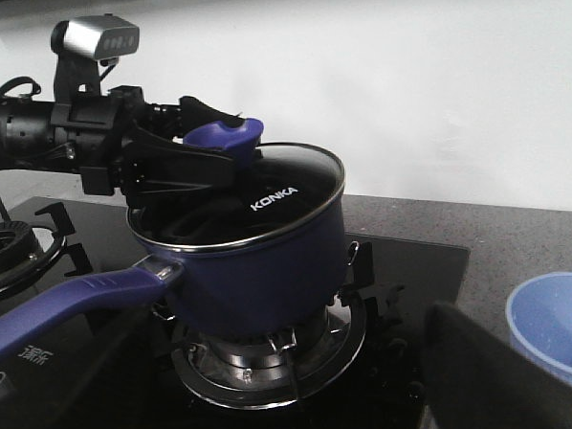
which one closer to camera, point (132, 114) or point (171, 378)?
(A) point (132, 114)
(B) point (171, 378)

A

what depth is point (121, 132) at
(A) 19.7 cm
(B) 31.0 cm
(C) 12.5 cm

B

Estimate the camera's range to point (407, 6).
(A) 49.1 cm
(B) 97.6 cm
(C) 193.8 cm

A

